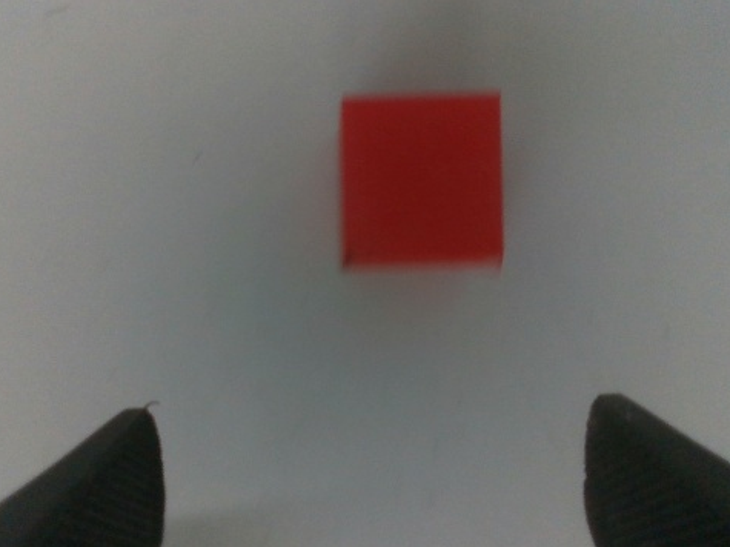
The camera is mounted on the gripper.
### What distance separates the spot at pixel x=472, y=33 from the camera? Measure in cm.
26.9

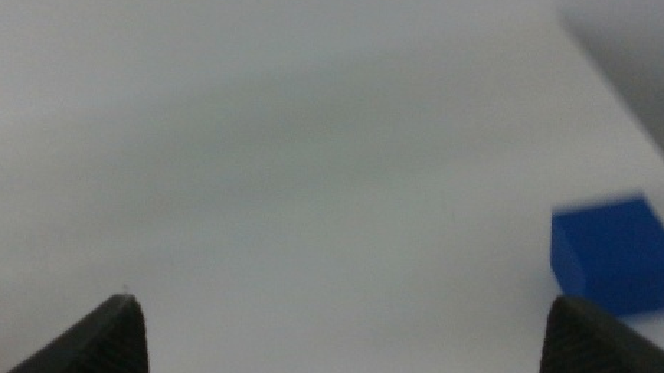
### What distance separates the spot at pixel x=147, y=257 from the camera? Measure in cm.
47.1

